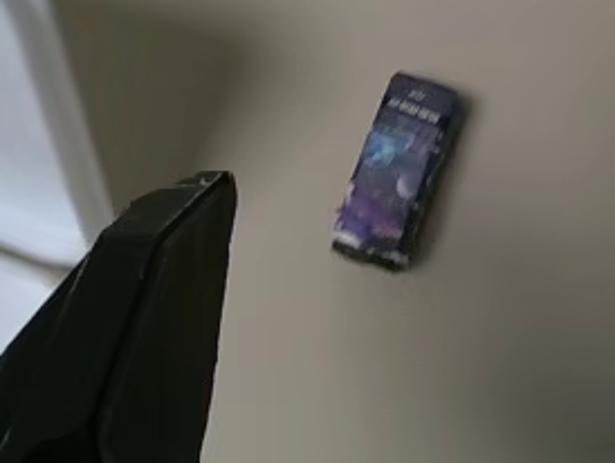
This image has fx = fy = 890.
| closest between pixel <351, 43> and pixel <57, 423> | Pixel <57, 423> |
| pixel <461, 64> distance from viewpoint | 20.6 cm |
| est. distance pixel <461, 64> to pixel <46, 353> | 14.3 cm |
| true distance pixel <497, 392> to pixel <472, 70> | 7.4 cm |
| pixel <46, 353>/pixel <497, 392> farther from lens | Pixel <497, 392> |
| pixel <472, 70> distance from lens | 20.5 cm |
